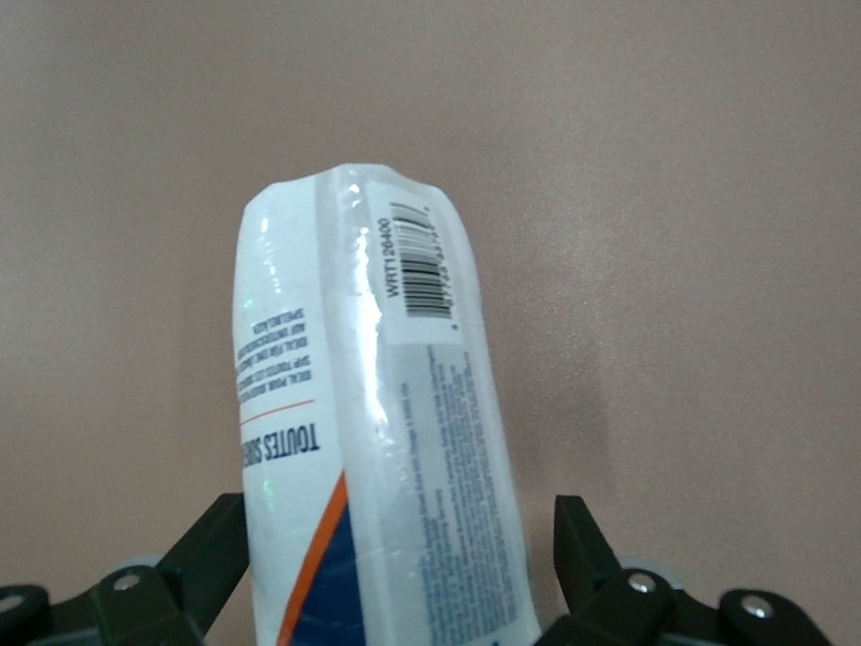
What vertical correction in the tool frame aligns the tool tip with the barcode at (423,268) in centimetres?
Answer:
Around 8.0 centimetres up, I think.
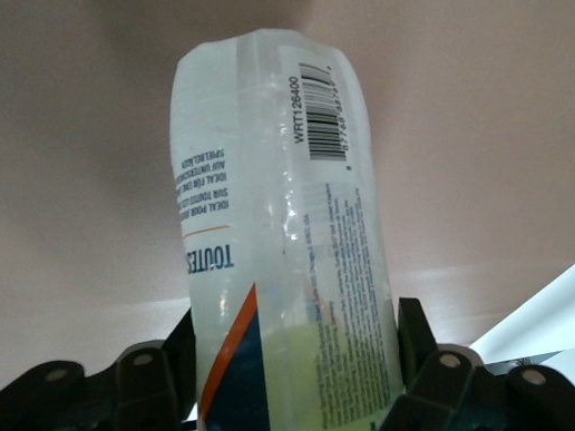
What vertical correction in the tool frame aligns the tool tip with the barcode at (323,107) in centimetres?
Answer:
Around 8.4 centimetres up, I think.
